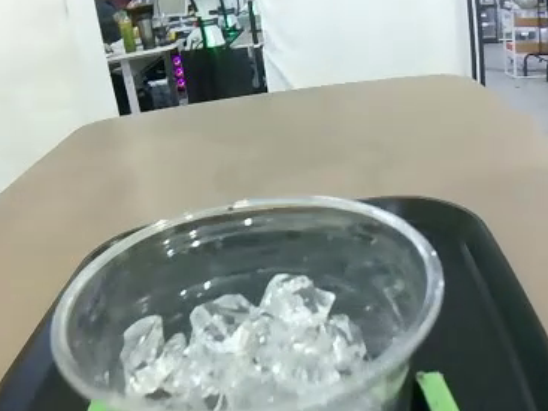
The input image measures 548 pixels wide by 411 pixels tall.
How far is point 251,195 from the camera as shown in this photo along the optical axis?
419 mm

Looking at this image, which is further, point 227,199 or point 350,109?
point 350,109

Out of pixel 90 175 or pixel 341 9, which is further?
pixel 341 9

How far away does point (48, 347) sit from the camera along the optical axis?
26.9 cm

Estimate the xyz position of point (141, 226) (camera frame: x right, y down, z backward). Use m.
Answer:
(-0.100, 0.016, -0.404)

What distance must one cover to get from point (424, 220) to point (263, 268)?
180 mm

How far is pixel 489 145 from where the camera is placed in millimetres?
423

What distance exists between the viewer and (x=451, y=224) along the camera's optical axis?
31.7 centimetres

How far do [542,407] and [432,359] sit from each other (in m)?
0.054

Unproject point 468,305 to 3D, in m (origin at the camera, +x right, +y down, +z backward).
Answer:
(0.094, 0.047, -0.248)

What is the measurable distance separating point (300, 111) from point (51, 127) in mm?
1364

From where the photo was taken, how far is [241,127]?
60.0 centimetres

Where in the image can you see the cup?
[250, 374]

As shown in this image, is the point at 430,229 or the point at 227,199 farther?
the point at 227,199

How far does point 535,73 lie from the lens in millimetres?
4690

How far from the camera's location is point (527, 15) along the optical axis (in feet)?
15.234

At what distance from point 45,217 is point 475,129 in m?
0.396

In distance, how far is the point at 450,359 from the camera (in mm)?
217
